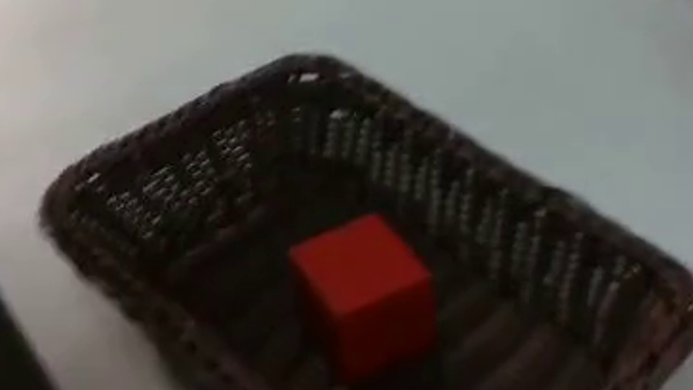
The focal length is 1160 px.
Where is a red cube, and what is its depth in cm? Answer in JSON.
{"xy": [366, 284], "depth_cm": 51.6}
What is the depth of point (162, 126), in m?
0.613
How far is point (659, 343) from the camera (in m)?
0.476
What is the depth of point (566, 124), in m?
0.702
